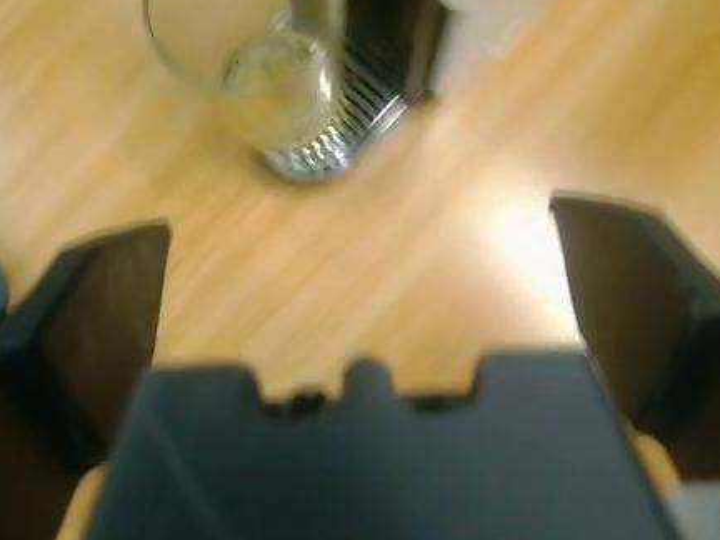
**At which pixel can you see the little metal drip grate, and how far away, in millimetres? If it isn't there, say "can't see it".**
[332, 139], 261mm

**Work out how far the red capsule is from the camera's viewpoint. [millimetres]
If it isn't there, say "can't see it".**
can't see it

